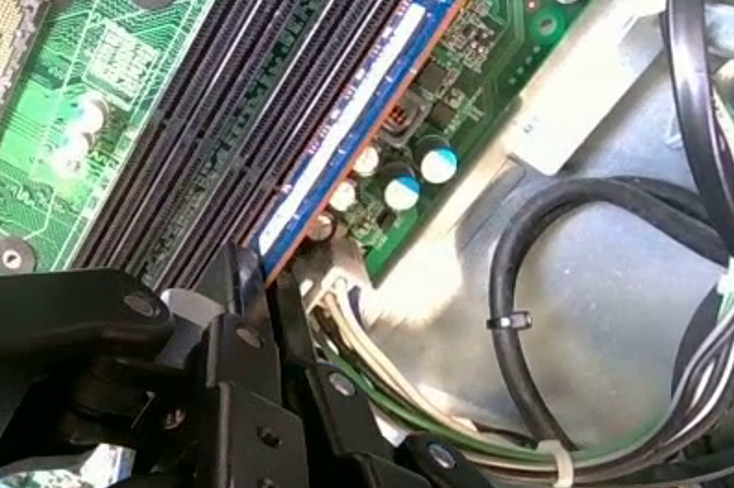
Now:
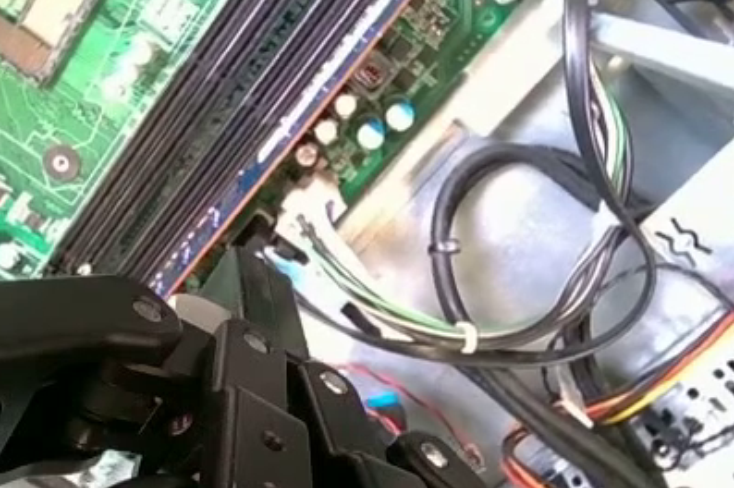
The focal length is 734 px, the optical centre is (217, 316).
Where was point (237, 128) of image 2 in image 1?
[227, 197]
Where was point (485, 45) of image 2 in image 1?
[545, 59]
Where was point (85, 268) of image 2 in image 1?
hidden
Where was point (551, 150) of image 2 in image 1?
[642, 184]
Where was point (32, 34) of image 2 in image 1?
out of view
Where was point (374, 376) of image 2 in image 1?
hidden
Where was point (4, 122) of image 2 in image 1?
out of view
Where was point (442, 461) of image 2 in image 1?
on the gripper
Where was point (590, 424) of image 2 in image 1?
out of view
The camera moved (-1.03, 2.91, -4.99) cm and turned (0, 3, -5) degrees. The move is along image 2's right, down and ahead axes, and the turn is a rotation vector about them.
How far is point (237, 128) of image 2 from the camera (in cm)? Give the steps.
In image 1: (227, 197)
Lens distortion: small
Corrected for the turn = (227, 197) rotated by (0, -3, 5) degrees = (199, 197)
Parallax in y = 197 - 128 = 69 px
Pixels from centre = 197 - 316 = -119 px
Depth = (focal length × move down - pixels from centre × move ahead) / parallax = (734 × 2.91 - (-119) × (-4.99)) / 69 = (2135.94 - 593.81) / 69 = 1542.13 / 69 = 22.3 cm
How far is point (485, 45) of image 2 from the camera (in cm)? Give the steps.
In image 1: (545, 59)
Lens distortion: small
Corrected for the turn = (545, 59) rotated by (0, -3, 5) degrees = (520, 92)
Parallax in y = 92 - 45 = 47 px
Pixels from centre = 92 - 316 = -224 px
Depth = (focal length × move down - pixels from centre × move ahead) / parallax = (734 × 2.91 - (-224) × (-4.99)) / 47 = (2135.94 - 1117.76) / 47 = 1018.18 / 47 = 21.7 cm
